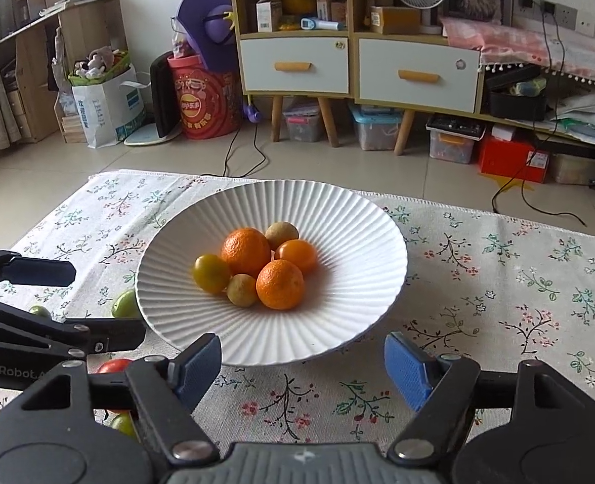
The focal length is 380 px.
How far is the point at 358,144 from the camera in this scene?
4.158ft

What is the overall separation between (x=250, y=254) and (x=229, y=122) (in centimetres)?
123.0

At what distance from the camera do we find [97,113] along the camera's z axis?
55.22 inches

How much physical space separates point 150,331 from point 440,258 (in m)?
0.263

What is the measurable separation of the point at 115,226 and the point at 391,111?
1.014 meters

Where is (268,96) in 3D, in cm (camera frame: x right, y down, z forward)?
(-10.4, -51.7, 127.0)

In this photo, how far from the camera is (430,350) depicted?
25.0 cm

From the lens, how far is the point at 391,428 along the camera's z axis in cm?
20.9

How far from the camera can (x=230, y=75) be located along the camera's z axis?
132.2 cm

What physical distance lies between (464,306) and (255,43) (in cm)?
108.6

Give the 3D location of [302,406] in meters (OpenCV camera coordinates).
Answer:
(0.003, 0.107, 0.229)

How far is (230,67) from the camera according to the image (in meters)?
1.244

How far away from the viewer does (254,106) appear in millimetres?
1299

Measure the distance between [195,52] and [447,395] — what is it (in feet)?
4.870

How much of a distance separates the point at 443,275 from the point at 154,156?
4.222 ft

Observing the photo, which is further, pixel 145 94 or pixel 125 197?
pixel 145 94

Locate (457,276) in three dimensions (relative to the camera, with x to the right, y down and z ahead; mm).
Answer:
(141, 30, 311)

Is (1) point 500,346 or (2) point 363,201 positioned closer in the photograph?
(1) point 500,346

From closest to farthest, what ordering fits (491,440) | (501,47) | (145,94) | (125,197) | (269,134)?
(491,440) < (125,197) < (501,47) < (269,134) < (145,94)

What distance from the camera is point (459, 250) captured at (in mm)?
335

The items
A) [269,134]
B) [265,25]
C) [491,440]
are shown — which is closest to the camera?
[491,440]

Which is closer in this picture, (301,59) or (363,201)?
(363,201)

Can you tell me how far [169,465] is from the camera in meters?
0.052
